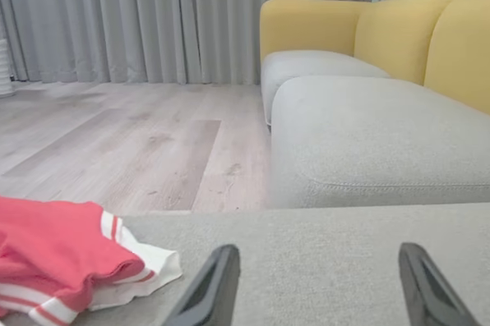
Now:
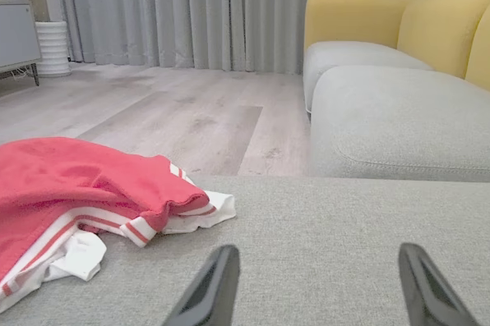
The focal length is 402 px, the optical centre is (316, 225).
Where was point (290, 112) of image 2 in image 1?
[250, 125]
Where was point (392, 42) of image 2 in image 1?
[349, 50]
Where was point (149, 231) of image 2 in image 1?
[68, 314]
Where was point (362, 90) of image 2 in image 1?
[322, 103]
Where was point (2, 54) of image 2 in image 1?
out of view
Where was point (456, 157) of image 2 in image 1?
[425, 173]
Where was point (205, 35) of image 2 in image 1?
[157, 48]
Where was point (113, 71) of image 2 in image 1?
[60, 89]
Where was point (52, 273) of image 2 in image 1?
out of view
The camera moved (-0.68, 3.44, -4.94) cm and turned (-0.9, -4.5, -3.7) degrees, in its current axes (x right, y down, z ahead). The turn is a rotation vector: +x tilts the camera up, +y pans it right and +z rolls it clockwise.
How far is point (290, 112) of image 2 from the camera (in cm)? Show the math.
Same point in image 1: (250, 125)
Lens distortion: small
Without the rotation = (250, 125) rotated by (0.9, 4.5, 3.7) degrees = (289, 116)
Parallax in y = 116 − 112 = 4 px, too small to triangulate
Estimated depth ≈ 229.6 cm
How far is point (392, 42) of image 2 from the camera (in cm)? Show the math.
Same point in image 1: (349, 50)
Lens distortion: small
Without the rotation = (349, 50) rotated by (0.9, 4.5, 3.7) degrees = (393, 44)
Parallax in y = 44 − 42 = 2 px, too small to triangulate
Estimated depth ≈ 267.9 cm
